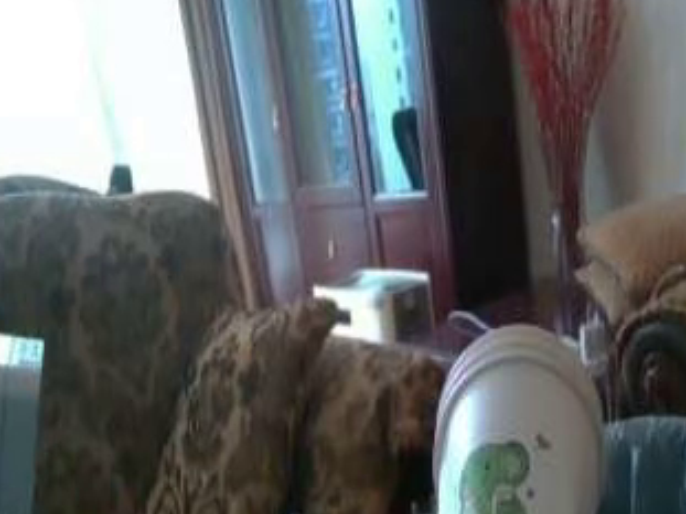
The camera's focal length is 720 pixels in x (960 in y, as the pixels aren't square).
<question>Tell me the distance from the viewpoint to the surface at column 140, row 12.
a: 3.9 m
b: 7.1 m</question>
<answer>a: 3.9 m</answer>
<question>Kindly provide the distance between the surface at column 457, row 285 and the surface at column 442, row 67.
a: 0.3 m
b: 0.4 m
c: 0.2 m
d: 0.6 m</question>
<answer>d: 0.6 m</answer>
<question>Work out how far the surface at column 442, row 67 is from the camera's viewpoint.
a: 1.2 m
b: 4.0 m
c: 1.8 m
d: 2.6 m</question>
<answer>d: 2.6 m</answer>
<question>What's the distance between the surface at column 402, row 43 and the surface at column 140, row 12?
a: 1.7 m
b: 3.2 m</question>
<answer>a: 1.7 m</answer>
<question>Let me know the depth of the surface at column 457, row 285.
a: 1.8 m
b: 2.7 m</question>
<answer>b: 2.7 m</answer>
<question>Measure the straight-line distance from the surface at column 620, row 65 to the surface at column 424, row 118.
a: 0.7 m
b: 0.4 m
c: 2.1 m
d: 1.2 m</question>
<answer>a: 0.7 m</answer>
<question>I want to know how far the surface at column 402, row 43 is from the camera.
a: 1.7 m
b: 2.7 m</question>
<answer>b: 2.7 m</answer>
